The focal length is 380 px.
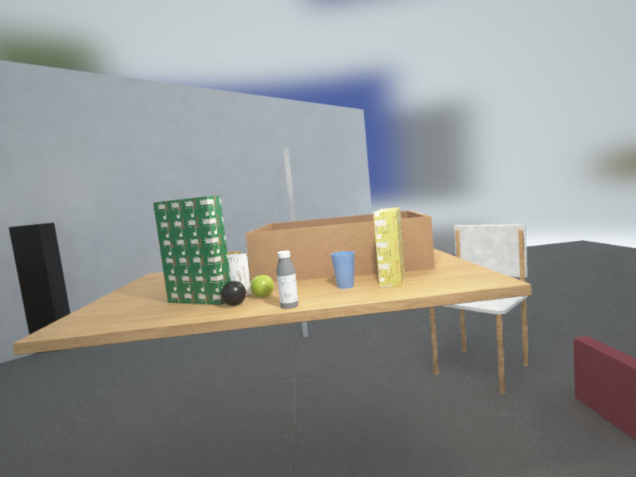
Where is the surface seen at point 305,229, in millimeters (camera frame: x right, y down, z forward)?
(-40, -30, 1226)

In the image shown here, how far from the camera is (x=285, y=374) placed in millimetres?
2456

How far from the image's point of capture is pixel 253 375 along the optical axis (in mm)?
2491

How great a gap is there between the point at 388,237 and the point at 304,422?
1.313 metres

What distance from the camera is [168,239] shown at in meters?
1.081

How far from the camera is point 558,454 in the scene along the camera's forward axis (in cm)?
153.1

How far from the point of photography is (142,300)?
1186 mm

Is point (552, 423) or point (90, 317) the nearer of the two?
point (90, 317)

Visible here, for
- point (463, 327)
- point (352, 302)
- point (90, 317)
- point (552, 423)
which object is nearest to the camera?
point (352, 302)

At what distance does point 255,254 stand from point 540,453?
141.8cm

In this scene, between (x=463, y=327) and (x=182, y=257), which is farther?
(x=463, y=327)

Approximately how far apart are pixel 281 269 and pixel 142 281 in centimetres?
85.5

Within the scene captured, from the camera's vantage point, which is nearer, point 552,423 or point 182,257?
point 182,257

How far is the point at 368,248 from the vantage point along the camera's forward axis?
1.219 meters

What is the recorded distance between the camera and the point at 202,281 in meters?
1.048

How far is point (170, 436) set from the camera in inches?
75.18

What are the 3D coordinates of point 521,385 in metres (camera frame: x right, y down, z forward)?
(1.106, 0.799, 2.062)

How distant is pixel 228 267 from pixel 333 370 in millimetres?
1628

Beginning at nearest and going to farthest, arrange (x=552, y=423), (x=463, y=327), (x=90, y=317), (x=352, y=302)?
(x=352, y=302) < (x=90, y=317) < (x=552, y=423) < (x=463, y=327)

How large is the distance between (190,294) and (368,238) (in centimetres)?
56.5

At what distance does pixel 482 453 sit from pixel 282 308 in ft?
4.049

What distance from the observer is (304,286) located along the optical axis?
1152 mm

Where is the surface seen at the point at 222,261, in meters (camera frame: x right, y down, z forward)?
(-0.264, 0.062, 1.044)
